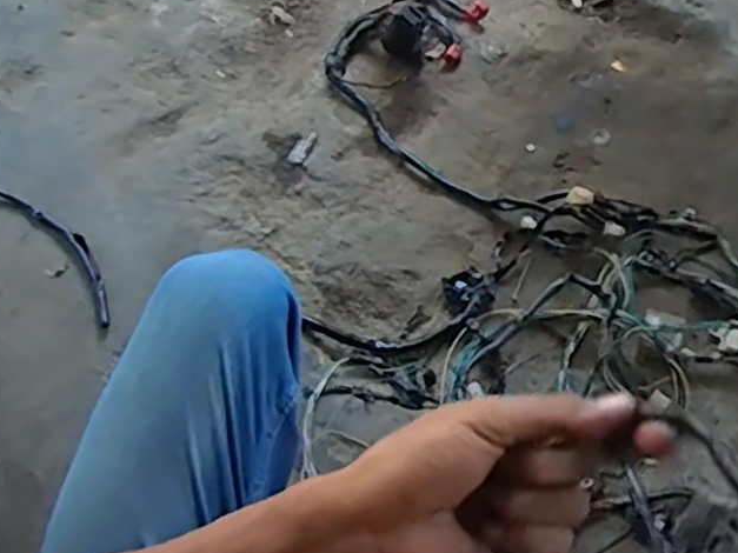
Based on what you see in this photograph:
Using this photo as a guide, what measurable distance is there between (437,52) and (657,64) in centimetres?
31.6

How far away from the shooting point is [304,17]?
1.18 m

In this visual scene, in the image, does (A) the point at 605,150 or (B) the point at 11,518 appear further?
(A) the point at 605,150

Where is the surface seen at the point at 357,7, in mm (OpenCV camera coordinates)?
(-18, -409, 1192)

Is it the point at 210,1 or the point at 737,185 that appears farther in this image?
the point at 210,1

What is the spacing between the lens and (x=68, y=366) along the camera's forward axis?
90.3 centimetres

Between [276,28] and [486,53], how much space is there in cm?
31.6

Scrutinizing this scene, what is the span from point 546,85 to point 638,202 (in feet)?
0.69

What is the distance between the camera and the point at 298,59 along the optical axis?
3.760ft

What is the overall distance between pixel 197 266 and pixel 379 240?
1.517 feet

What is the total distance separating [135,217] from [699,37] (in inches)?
32.46

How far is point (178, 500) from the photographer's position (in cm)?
52.7

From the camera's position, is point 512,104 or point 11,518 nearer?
point 11,518

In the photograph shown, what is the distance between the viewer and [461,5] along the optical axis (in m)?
1.17

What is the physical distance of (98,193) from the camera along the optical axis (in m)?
1.01

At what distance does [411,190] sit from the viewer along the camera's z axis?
102.4 cm

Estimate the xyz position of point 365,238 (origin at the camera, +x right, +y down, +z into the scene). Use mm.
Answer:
(-4, -48, 995)

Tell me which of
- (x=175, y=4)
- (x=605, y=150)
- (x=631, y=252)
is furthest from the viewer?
(x=175, y=4)

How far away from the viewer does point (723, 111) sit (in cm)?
107.4

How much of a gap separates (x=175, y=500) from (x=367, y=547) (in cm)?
21.8

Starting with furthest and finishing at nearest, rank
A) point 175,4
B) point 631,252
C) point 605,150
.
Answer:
point 175,4 > point 605,150 > point 631,252

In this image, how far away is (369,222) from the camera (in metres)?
1.01

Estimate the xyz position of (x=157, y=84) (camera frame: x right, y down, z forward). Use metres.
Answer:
(-0.297, -0.270, 1.105)
